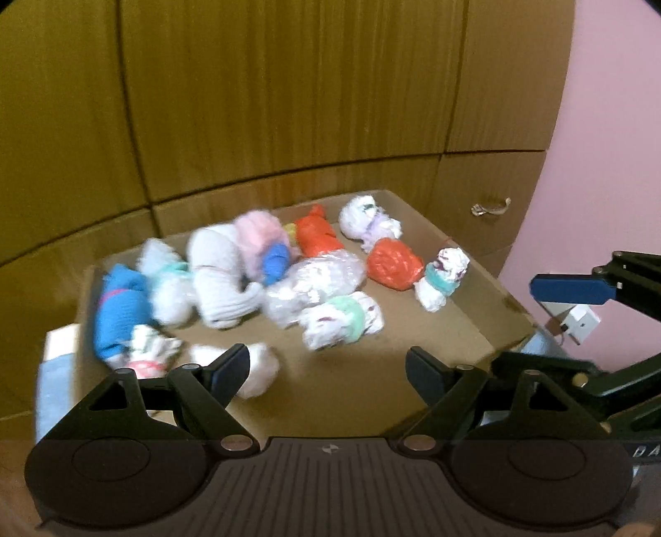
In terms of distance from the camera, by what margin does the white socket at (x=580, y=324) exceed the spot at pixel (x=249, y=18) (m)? 0.303
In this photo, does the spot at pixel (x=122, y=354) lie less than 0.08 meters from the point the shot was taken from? no
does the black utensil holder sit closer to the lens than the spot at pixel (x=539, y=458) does not in frame
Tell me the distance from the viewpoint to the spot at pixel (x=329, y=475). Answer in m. 0.048
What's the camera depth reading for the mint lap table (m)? not in frame
